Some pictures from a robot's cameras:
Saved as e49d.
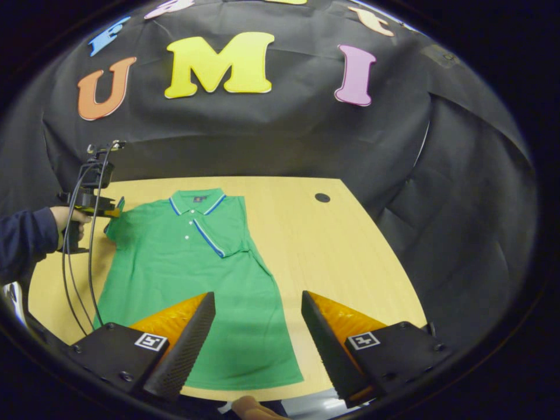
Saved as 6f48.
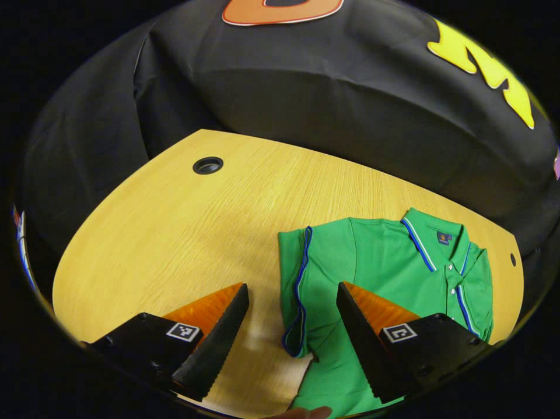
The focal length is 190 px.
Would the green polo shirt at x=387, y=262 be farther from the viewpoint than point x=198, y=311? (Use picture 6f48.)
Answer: Yes
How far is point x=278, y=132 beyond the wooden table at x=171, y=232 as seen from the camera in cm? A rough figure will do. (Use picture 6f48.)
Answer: Point x=278, y=132 is farther by 17 centimetres.
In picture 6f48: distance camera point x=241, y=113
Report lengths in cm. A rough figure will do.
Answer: Maybe 35 centimetres.
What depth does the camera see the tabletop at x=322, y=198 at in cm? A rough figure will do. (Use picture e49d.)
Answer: I'd say 65 centimetres.
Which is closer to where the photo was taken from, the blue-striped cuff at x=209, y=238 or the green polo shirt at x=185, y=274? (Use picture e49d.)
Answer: That would be the green polo shirt.
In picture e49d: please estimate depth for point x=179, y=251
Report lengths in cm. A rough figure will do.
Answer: 38 centimetres or so.
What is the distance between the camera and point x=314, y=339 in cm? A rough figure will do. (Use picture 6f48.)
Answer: Estimated at 13 centimetres.
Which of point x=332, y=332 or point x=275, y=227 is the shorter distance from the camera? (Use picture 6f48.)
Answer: Point x=332, y=332 sits closer.
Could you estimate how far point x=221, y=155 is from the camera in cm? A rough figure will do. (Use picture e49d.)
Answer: It's about 63 centimetres away.
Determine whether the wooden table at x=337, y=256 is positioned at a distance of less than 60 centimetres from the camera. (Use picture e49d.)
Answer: Yes
